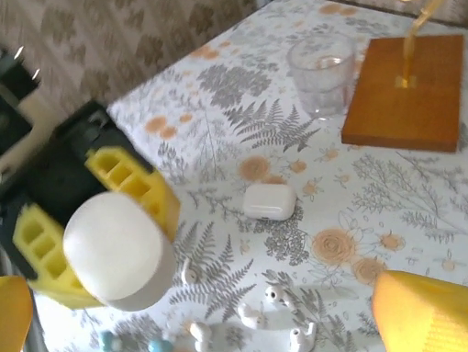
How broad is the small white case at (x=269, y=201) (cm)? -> Maybe 4.1 centimeters.
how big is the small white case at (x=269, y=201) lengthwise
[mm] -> around 58 millimeters
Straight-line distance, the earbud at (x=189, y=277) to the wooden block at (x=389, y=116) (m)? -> ~0.306 meters
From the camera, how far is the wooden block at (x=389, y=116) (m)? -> About 0.435 meters from the camera.
